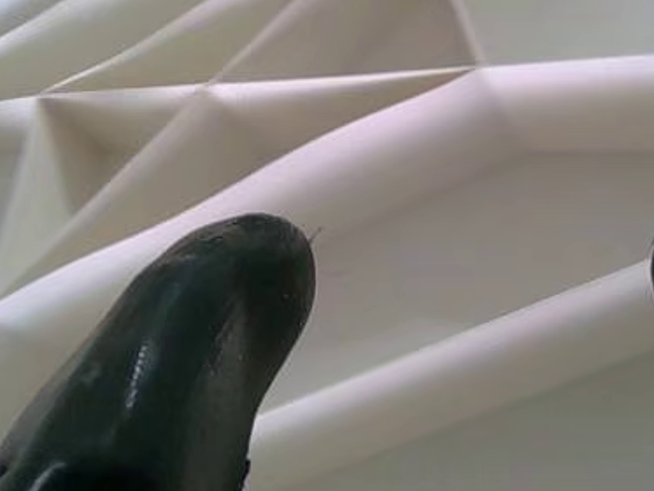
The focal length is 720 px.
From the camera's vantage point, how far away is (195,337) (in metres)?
0.070

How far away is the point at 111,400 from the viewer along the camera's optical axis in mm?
63

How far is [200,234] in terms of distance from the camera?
0.296 feet

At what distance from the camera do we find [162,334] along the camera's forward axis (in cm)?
6.8

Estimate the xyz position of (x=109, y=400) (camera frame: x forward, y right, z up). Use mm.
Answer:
(63, -18, -13)

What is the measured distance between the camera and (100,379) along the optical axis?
6.5 centimetres

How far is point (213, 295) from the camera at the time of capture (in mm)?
75

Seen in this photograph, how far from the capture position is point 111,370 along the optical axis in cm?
6.5

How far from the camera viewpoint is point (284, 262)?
3.63 inches

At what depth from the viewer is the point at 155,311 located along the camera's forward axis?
7.1 cm
